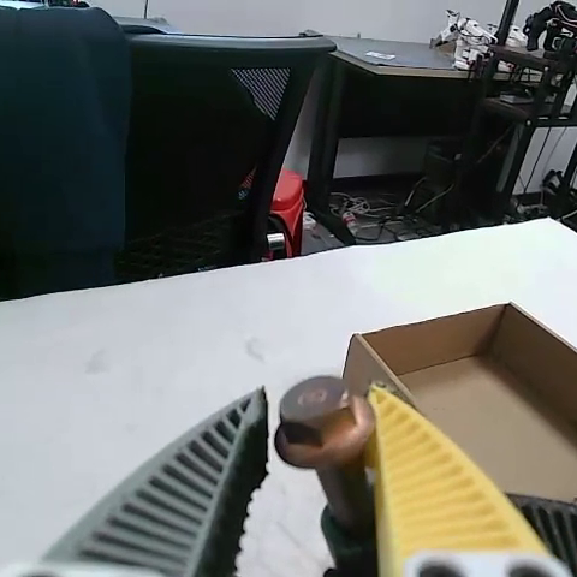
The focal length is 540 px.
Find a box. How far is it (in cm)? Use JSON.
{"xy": [546, 421], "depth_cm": 39.1}
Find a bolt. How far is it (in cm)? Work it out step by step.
Location: (326, 423)
Opposite edges: (279, 455), (362, 456)
Size in pixels = sqrt((362 - 279)^2 + (456 - 455)^2) = 83 px
Actual size: about 1.8 cm
Depth = focal length * actual size / size in pixels = 540 * 1.8 / 83 = 11.7 cm
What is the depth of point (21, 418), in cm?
34.6
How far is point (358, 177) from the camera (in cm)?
298.0
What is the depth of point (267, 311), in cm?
47.6
